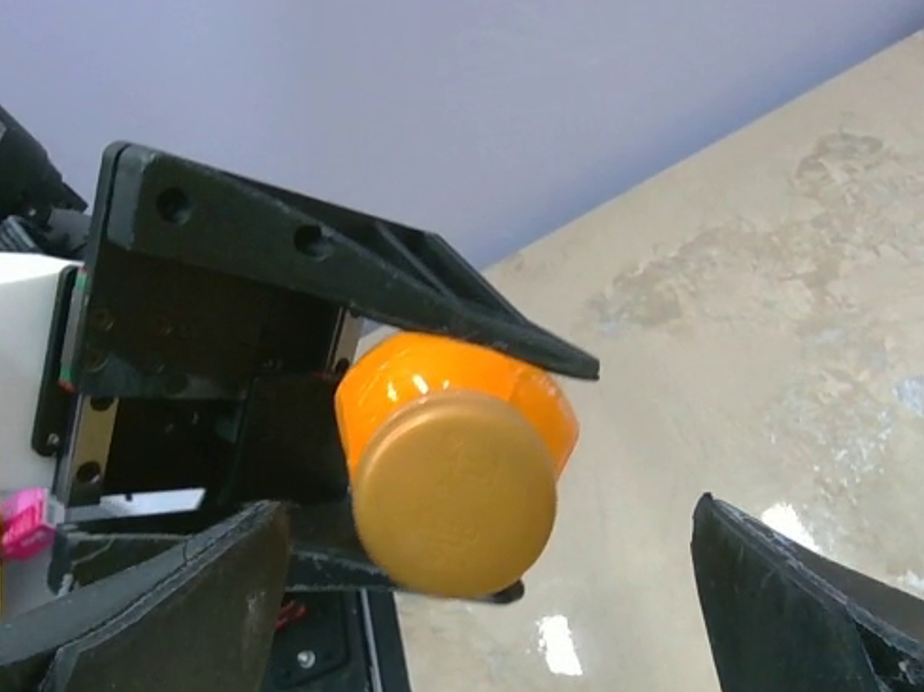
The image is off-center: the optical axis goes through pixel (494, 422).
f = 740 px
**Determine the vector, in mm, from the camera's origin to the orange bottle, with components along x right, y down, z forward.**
(-6, 2, 137)

